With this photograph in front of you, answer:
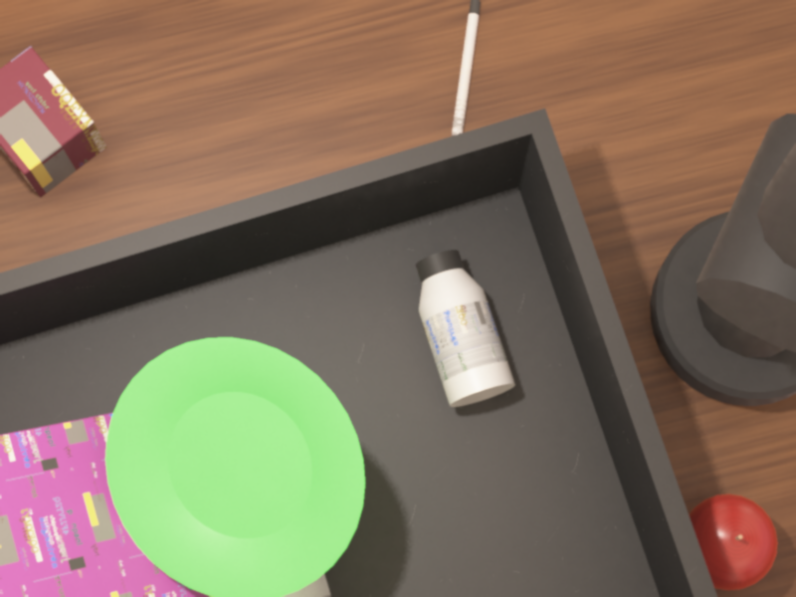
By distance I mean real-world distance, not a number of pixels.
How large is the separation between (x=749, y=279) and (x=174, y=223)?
34.8 centimetres

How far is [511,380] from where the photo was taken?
1.124 m

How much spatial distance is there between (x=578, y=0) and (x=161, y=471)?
0.441 metres

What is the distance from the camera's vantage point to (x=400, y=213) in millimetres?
1155

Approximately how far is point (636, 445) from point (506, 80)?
29.5cm

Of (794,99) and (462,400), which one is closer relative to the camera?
(462,400)

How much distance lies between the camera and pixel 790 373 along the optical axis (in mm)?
1126

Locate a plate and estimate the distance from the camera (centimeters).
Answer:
(235, 469), 104.7 centimeters

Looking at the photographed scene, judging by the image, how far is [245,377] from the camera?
1.028 m

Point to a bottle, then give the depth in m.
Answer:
(461, 331), 1.118 m

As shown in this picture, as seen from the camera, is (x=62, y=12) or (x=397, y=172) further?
(x=62, y=12)

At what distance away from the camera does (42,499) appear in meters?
1.041

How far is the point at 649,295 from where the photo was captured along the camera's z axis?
1.172 metres

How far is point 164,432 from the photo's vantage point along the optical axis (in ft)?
3.452

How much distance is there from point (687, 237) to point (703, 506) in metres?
0.177

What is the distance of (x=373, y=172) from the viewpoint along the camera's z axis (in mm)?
1065

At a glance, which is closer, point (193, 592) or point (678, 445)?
point (193, 592)

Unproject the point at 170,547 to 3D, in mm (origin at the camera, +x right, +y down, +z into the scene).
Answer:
(-138, 151, 1059)

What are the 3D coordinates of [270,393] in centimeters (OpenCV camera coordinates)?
(-7.5, 5.6, 102.9)
